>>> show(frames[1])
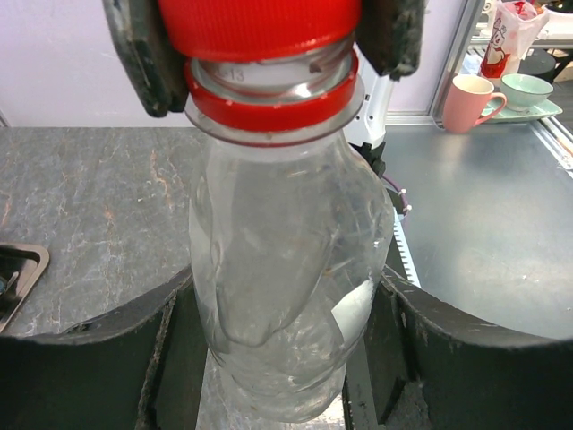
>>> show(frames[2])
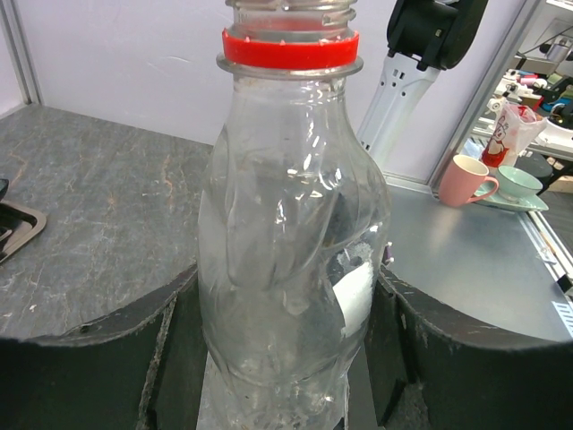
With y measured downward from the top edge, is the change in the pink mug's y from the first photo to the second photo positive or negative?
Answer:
positive
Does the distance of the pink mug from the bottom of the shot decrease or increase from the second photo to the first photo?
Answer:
increase
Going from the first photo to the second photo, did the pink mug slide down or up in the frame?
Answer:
down
